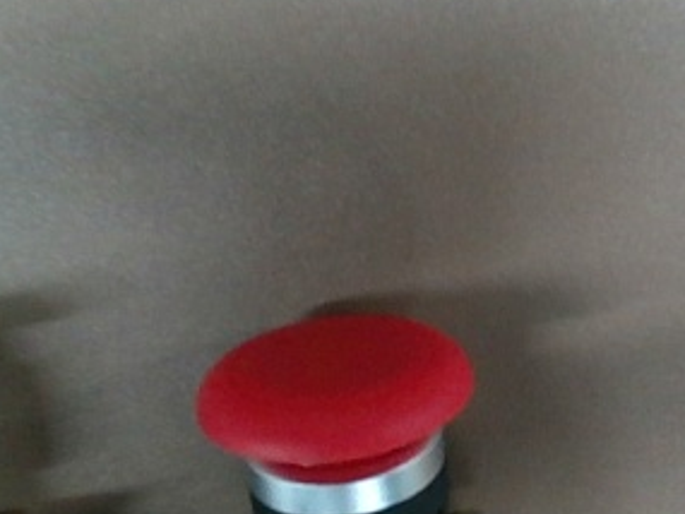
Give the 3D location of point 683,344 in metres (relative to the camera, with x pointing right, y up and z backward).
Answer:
(0.055, -0.014, -0.144)

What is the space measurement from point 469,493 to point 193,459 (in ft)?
0.158

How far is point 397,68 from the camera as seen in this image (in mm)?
140

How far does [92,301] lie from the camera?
15.8cm

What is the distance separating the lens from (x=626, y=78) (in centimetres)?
13.5

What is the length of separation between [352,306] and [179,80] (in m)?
0.042

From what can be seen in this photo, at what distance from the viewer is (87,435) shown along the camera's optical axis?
16.6cm

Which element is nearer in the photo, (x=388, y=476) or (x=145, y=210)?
(x=388, y=476)

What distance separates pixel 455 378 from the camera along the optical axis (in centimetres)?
13.4

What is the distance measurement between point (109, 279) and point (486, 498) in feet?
0.237

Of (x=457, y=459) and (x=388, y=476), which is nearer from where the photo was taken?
(x=388, y=476)

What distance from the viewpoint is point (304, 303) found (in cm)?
15.3

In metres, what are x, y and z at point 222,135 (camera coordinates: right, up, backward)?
(-0.017, 0.018, -0.147)

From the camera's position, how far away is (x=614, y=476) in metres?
0.152

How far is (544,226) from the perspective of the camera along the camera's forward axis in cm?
14.3

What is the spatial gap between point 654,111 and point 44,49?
0.295 feet

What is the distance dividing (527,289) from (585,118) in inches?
1.10

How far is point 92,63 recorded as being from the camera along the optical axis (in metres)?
0.147

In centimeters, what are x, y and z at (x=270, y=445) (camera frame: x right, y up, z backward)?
(-0.9, -2.5, -12.6)

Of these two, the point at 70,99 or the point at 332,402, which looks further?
the point at 70,99

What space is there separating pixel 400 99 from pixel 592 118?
1.13 inches
